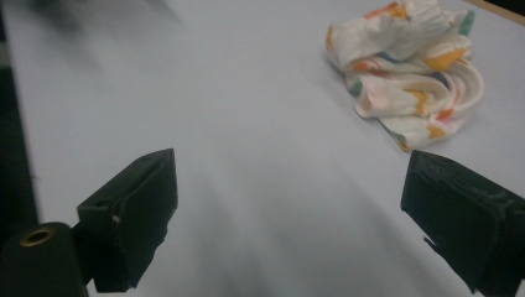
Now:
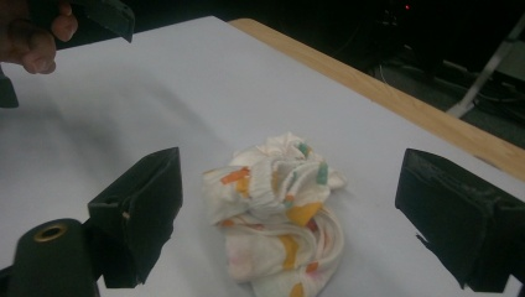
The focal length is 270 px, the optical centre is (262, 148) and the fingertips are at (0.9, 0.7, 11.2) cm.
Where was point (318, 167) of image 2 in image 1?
[466, 12]
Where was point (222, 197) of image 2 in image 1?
[366, 29]
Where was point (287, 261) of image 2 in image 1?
[419, 106]
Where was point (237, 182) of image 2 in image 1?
[386, 12]
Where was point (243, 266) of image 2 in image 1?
[381, 99]
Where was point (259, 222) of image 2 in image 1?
[393, 67]
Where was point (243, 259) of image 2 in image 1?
[380, 93]
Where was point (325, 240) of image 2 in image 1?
[457, 94]
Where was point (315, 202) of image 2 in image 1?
[453, 51]
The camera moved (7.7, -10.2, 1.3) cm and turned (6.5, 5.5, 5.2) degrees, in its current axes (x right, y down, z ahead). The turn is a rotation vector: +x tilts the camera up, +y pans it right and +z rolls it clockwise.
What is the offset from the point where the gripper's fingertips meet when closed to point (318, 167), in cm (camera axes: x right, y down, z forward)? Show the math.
Match in image 1: (466, 12)
Lens distortion: small
Without the rotation = (466, 12) rotated by (-6.5, -5.5, -5.2) degrees = (409, 41)
Shift in y = 41 − 167 = -126 px
Pixels from centre = 41 − 148 = -107 px
Depth = (focal length × move down − pixels from centre × move ahead) ÷ shift = (270 × (-10.2) − (-107) × 1.3) ÷ (-126) = (-2754 − (-139.1)) ÷ (-126) = -2614.9 ÷ (-126) = 20.8 cm
Right of the camera = (x − centre x) × depth ÷ focal length = (318 − 262) × 20.8 ÷ 270 = 4.3 cm
Down from the camera = (y − centre y) × depth ÷ focal length = (167 − 148) × 20.8 ÷ 270 = 1.5 cm
Offset = (right, down, depth) − fingertips = (4.3, 1.5, 20.8) − (0.9, 0.7, 11.2) = (3.4, 0.8, 9.6) cm
Would the fingertips close on that exact spot? no
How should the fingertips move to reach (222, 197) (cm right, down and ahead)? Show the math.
Match in image 1: (366, 29)
Lens distortion: small
Without the rotation = (366, 29) rotated by (-6.5, -5.5, -5.2) degrees = (325, 60)
Shift in y = 60 − 197 = -137 px
Pixels from centre = 60 − 148 = -88 px
Depth = (focal length × move down − pixels from centre × move ahead) ÷ shift = (270 × (-10.2) − (-88) × 1.3) ÷ (-137) = (-2754 − (-114.4)) ÷ (-137) = -2639.6 ÷ (-137) = 19.3 cm
Right of the camera = (x − centre x) × depth ÷ focal length = (222 − 262) × 19.3 ÷ 270 = -2.9 cm
Down from the camera = (y − centre y) × depth ÷ focal length = (197 − 148) × 19.3 ÷ 270 = 3.5 cm
Offset = (right, down, depth) − fingertips = (-2.9, 3.5, 19.3) − (0.9, 0.7, 11.2) = (-3.8, 2.8, 8.1) cm
Would the fingertips close on that exact spot? no
